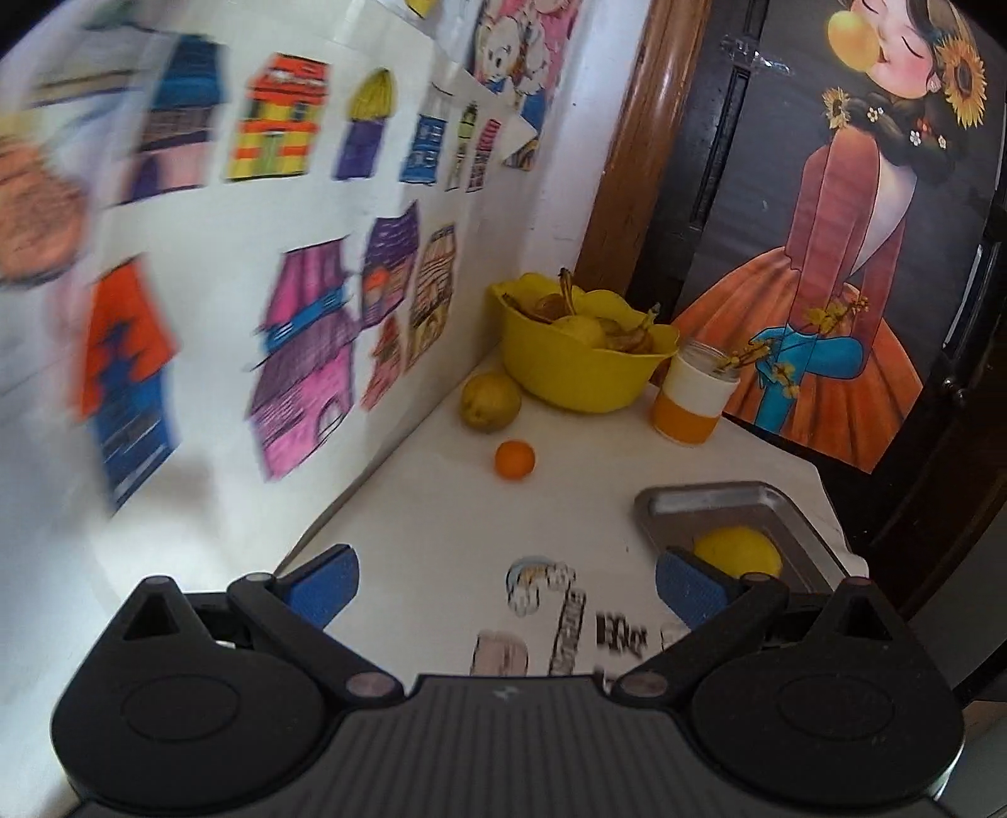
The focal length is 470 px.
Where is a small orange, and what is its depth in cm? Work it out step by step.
Position in the image: (515, 458)
Opposite edges: (495, 460), (535, 460)
Size in the image = 535 - 495 = 40 px
Physical size ≈ 3.2 cm
Distance from the camera = focal length * physical size / size in the image = 470 * 3.2 / 40 = 37.6 cm
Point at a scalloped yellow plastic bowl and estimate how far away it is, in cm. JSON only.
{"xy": [574, 376], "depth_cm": 44.6}
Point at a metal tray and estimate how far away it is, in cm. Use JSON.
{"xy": [673, 515], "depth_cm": 39.1}
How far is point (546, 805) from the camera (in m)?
0.036
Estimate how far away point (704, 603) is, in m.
0.110
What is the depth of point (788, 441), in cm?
83.0
